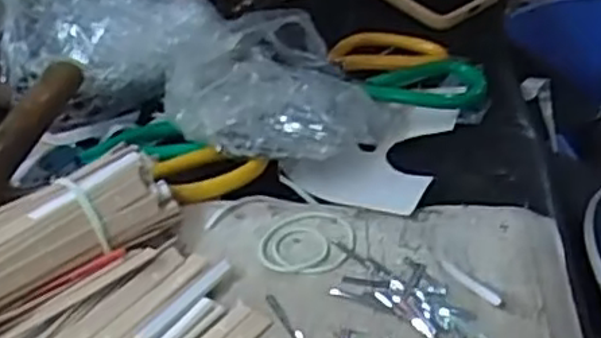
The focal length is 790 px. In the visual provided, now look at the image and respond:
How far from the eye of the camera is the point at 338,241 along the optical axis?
1.313 ft

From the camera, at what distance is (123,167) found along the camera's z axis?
387 millimetres

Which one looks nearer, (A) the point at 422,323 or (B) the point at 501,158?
(A) the point at 422,323

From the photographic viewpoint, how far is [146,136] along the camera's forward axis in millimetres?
507

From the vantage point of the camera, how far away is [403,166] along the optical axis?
1.570ft

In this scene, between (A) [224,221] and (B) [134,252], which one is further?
(A) [224,221]

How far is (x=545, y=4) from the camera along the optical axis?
825 mm

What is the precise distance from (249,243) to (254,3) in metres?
0.266

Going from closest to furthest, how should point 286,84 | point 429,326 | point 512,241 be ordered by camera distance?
1. point 429,326
2. point 512,241
3. point 286,84

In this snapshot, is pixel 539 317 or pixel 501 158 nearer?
pixel 539 317

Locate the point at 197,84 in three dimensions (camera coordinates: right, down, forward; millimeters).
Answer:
(-60, -49, 455)

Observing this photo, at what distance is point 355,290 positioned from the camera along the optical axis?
0.377 metres

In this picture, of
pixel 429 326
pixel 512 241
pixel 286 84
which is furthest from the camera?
pixel 286 84

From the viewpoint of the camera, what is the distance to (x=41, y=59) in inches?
19.32

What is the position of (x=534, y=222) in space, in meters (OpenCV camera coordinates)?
(0.119, 0.027, 0.413)

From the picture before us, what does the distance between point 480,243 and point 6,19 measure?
0.327 m

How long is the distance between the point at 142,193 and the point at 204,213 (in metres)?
0.048

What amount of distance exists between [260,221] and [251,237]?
0.013 m

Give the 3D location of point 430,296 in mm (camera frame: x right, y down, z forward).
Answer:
(59, 58, 368)

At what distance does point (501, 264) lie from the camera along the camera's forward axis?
1.271ft

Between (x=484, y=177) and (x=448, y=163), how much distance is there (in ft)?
0.075

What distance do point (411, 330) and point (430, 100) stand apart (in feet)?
0.633

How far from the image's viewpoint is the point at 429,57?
0.564 m
